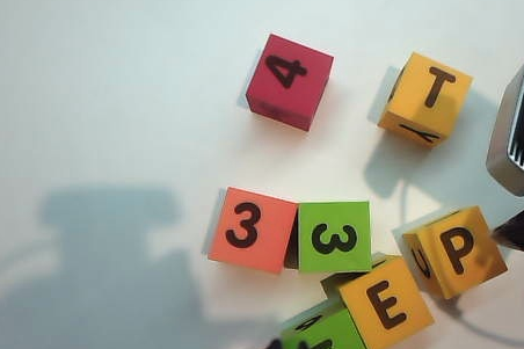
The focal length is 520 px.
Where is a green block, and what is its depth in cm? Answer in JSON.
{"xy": [333, 227], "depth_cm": 36.7}
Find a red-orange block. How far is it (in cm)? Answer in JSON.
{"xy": [255, 224], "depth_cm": 36.3}
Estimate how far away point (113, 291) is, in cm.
39.4
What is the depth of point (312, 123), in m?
0.430
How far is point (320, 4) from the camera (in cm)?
44.9
